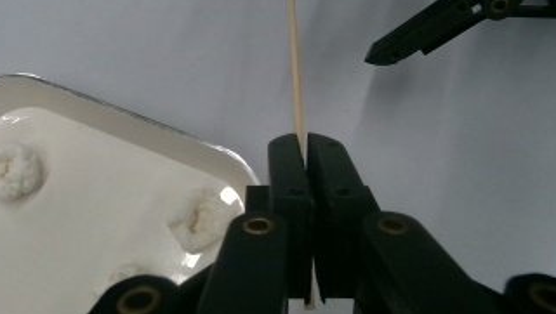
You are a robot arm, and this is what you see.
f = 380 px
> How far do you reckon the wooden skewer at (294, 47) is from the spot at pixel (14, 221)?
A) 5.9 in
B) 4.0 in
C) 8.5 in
A) 5.9 in
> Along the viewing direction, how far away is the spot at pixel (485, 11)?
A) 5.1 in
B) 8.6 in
A) 5.1 in
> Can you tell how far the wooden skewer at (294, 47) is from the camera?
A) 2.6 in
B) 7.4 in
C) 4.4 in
B) 7.4 in
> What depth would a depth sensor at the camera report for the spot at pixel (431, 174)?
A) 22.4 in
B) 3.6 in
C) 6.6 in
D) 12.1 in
C) 6.6 in
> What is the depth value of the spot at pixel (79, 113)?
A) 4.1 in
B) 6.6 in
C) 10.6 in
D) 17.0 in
B) 6.6 in
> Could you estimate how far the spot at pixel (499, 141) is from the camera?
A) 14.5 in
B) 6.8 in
B) 6.8 in
